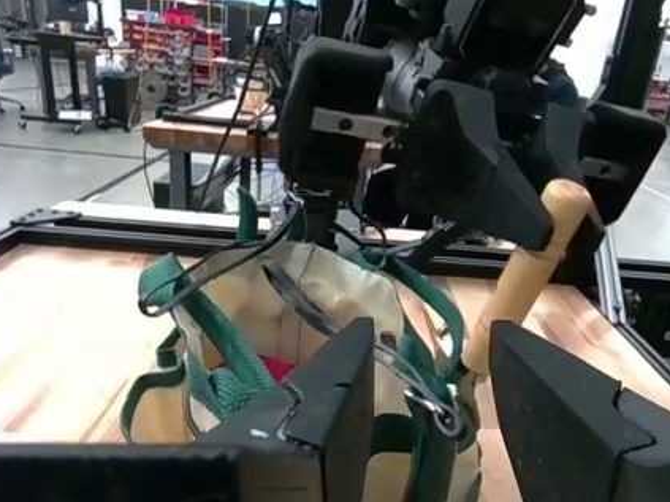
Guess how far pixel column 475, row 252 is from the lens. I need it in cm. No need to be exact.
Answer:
72 centimetres
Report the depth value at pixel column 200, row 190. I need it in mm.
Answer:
1880 millimetres
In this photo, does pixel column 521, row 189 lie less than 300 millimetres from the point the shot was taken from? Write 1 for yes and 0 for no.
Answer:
1
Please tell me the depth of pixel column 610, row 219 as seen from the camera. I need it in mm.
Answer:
270 millimetres
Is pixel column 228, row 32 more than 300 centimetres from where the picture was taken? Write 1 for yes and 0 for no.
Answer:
1
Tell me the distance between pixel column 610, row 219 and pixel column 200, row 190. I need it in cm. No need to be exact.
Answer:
174 centimetres
